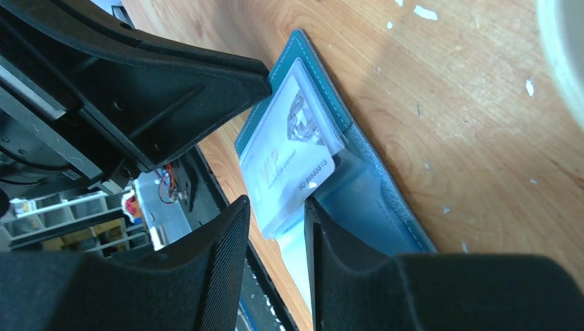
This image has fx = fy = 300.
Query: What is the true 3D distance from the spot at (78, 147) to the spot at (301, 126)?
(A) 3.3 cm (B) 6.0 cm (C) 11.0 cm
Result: C
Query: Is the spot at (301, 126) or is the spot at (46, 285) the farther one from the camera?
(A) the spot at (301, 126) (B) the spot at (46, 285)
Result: A
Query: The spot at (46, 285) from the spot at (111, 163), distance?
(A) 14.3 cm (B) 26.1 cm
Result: A
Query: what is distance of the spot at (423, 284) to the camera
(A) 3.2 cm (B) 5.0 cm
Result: A
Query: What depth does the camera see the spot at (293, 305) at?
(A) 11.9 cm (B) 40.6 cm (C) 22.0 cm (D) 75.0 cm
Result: C
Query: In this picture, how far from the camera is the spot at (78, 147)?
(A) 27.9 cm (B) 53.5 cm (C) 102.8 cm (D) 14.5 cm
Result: D
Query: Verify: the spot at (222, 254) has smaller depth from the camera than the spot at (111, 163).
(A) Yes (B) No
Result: A
